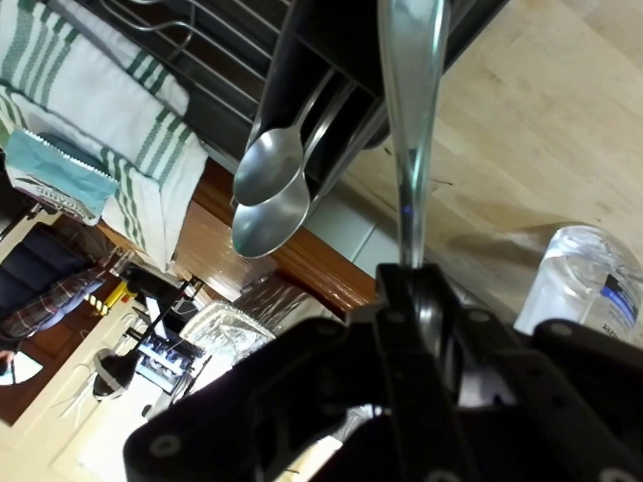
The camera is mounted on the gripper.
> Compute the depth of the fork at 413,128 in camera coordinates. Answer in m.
The fork at 413,128 sits about 0.157 m away.
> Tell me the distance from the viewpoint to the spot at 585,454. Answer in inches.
Roughly 2.9 in.
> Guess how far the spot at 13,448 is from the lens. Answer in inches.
The depth is 134.4 in.
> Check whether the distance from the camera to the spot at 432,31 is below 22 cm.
yes
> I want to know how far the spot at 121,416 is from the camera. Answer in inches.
The depth is 139.4 in.
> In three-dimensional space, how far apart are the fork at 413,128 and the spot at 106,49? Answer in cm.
The distance is about 32.8 cm.
